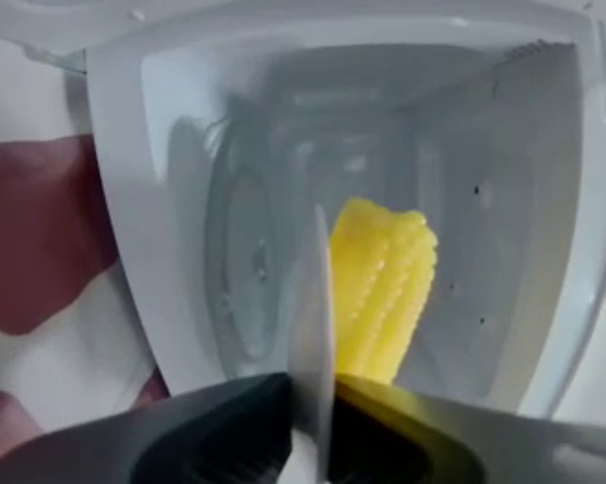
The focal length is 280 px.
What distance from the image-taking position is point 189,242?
119mm

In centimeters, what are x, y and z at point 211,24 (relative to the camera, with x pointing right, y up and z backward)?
(-3.1, 7.4, -7.8)

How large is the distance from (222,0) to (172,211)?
0.08m

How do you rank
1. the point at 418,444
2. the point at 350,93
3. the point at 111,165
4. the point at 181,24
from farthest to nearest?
the point at 350,93
the point at 111,165
the point at 181,24
the point at 418,444

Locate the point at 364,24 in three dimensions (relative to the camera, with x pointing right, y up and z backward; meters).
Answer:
(0.023, 0.079, -0.085)

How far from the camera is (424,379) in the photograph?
0.27 metres

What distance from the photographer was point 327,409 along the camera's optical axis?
81mm

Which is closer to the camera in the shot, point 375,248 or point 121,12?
point 121,12

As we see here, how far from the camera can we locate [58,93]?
85mm

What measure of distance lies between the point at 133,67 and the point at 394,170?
31.7 cm

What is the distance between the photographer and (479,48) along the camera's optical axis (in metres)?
0.10

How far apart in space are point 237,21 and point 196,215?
8.2cm

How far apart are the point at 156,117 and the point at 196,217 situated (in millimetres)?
47

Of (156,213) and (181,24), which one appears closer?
(181,24)

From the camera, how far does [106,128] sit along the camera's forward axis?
0.09 m

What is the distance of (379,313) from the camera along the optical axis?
110mm

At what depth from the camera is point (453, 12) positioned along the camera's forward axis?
74 millimetres

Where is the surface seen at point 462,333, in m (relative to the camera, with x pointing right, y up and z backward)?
(0.152, -0.087, -0.240)

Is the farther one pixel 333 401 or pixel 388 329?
pixel 388 329

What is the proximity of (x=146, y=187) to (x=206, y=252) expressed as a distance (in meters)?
0.04

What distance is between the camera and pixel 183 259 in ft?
0.39

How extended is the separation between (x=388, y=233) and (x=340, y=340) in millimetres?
49

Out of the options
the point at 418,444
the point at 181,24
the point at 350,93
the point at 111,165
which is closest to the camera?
the point at 418,444
